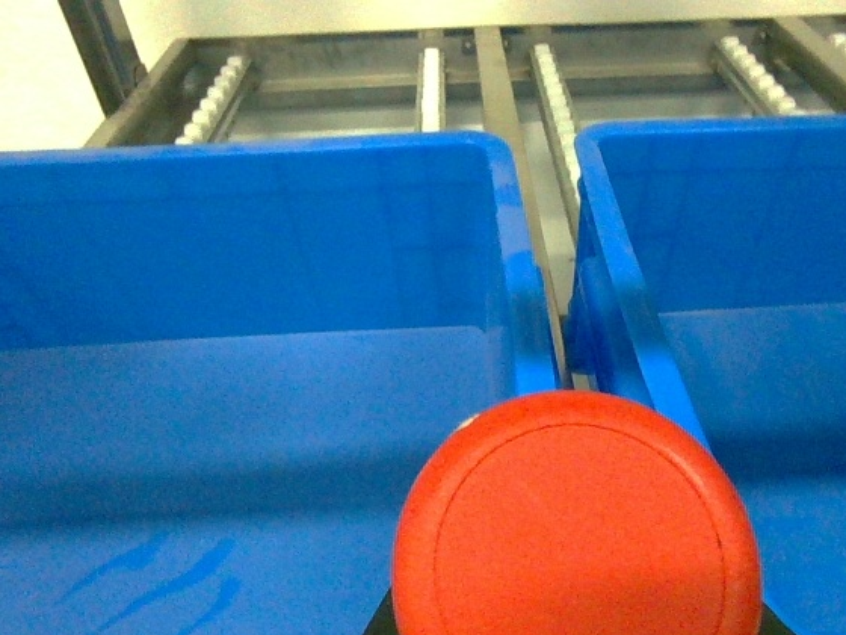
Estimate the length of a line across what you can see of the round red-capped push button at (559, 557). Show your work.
Physical span ≈ 3.8 cm
Opposite edges: (393, 557), (759, 557)
Apparent span = 759 − 393 = 366 px
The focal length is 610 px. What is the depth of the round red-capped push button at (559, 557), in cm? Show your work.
Distance = focal length × physical span ÷ apparent span = 610 × 3.8 ÷ 366 = 6.3 cm
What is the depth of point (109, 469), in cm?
40.5
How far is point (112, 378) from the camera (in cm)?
45.0
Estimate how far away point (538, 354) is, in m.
0.252
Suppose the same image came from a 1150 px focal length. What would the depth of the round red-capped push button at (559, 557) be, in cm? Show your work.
Distance = focal length × physical span ÷ apparent span = 1150 × 3.8 ÷ 366 = 11.9 cm
